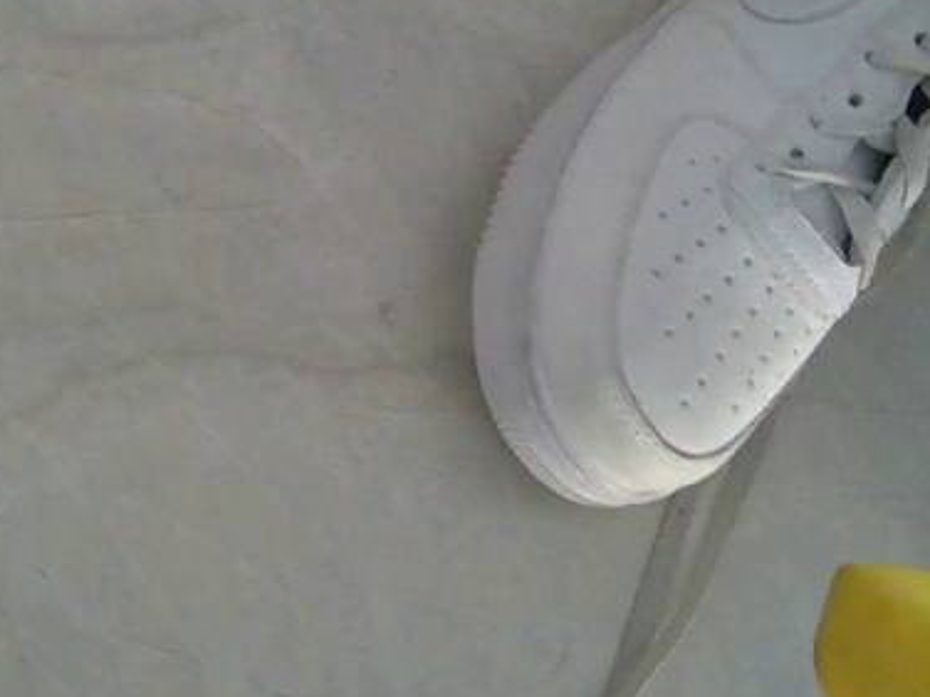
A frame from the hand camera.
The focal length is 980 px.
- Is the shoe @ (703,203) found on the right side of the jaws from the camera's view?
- yes
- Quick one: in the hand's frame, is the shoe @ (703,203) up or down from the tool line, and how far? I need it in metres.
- 0.033 m down
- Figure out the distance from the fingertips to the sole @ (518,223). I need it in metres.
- approx. 0.205 m
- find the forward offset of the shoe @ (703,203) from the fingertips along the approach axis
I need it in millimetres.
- approx. 177 mm
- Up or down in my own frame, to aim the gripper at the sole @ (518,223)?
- down
